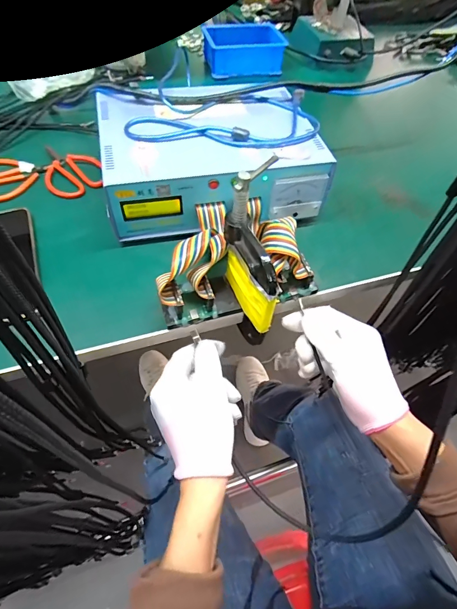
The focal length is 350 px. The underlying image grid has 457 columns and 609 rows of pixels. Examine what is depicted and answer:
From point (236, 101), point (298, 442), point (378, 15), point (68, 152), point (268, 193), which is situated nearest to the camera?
point (268, 193)

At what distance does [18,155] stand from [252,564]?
0.636 meters

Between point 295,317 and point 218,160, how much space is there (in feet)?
0.621

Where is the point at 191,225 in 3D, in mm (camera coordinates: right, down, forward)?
(-45, -95, 423)

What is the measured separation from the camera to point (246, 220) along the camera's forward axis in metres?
0.319

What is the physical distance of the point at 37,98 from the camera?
21.34 inches

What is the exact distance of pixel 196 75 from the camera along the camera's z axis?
75.4cm

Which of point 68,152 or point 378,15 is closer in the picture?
point 68,152

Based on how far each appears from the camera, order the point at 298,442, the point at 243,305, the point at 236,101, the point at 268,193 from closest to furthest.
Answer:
1. the point at 243,305
2. the point at 268,193
3. the point at 236,101
4. the point at 298,442

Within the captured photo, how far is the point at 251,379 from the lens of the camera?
1.069 meters

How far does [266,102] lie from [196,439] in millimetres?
415

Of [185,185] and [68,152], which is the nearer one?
[185,185]

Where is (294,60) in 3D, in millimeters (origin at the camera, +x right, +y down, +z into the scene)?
(145, -533, 770)

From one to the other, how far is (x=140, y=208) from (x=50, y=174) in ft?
0.642

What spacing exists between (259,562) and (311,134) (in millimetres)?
536

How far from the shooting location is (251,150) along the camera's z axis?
0.397 meters

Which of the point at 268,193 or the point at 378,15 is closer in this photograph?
the point at 268,193

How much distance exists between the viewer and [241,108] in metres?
0.450

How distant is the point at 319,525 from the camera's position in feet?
1.574

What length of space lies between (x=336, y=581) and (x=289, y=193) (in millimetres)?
470

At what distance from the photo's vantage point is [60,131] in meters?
0.537

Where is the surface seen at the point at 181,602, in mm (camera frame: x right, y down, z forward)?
(-34, 218, 258)

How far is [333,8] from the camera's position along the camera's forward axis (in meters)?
0.726
